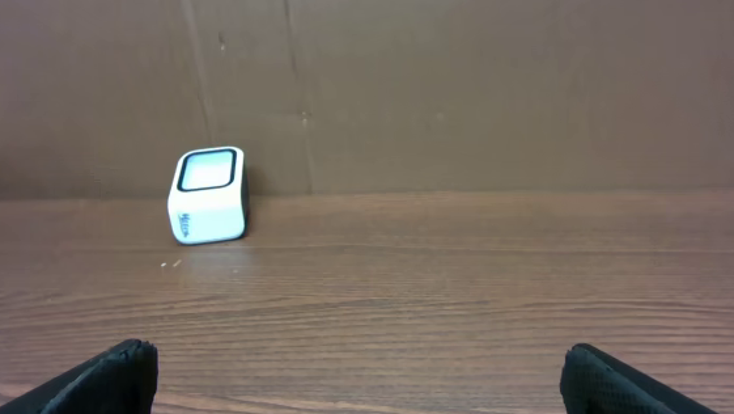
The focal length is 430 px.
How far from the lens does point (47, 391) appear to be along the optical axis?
67mm

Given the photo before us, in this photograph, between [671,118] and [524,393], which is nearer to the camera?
[524,393]

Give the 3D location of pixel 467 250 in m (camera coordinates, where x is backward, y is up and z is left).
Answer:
(-0.476, -0.049, -0.113)

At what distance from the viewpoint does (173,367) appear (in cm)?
34.6

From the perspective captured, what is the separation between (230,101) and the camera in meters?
0.61

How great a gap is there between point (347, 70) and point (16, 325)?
46.6cm

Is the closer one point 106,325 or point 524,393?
point 524,393

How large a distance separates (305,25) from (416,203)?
279 mm

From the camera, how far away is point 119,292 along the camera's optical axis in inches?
17.62

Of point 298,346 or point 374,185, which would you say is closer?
point 298,346

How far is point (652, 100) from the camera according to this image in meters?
0.54

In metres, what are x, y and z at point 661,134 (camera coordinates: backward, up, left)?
(-0.554, 0.095, -0.384)

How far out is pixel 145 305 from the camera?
0.42 meters

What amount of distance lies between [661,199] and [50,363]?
2.306ft

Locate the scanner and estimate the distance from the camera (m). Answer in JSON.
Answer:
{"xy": [209, 193], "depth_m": 0.515}

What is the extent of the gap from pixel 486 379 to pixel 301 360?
5.70 inches

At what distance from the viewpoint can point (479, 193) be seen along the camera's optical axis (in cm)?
61.2

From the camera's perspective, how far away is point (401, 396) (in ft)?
1.00
